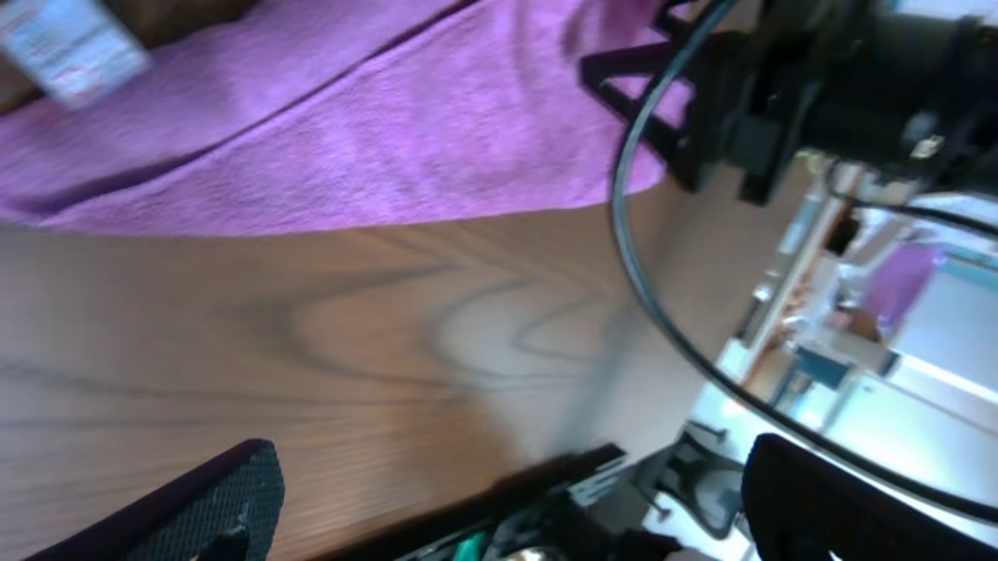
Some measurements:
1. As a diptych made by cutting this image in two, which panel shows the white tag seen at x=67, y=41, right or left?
left
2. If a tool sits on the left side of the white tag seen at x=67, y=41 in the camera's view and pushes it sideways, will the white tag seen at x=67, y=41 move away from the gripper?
no
